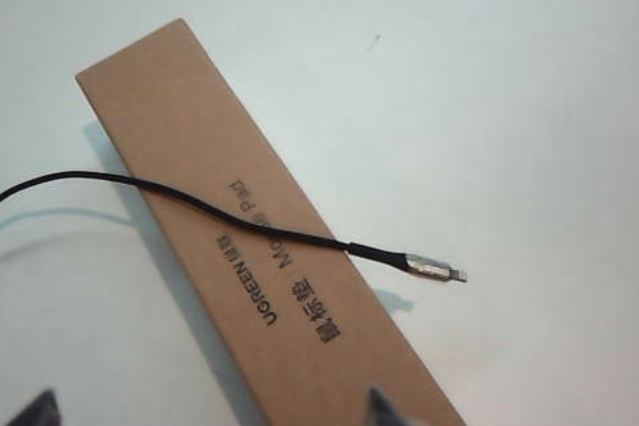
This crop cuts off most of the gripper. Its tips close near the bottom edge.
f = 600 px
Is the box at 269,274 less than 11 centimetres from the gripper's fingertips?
no
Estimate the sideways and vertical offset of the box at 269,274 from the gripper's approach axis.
0.8 centimetres right, then 9.0 centimetres down
